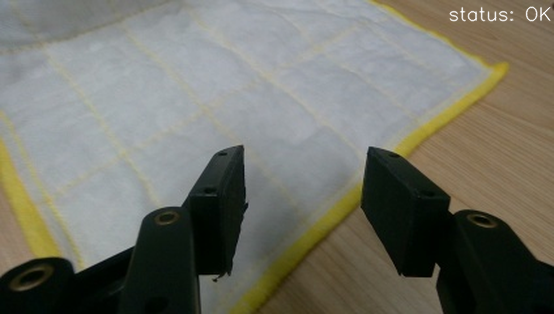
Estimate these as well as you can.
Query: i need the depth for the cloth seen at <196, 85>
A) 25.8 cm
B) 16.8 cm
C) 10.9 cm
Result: B
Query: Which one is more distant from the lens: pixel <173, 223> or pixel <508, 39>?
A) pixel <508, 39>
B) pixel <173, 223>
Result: A
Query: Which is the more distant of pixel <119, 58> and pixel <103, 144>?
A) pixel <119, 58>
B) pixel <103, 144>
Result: A
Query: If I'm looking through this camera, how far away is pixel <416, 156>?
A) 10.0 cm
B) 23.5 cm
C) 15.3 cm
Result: C
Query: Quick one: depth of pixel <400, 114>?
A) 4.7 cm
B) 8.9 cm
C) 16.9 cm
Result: C
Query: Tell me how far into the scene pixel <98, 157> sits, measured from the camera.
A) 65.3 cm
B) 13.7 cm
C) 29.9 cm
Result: B
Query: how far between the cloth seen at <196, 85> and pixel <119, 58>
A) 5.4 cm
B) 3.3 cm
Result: A
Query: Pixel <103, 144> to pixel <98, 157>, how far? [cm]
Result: 0.8 cm.
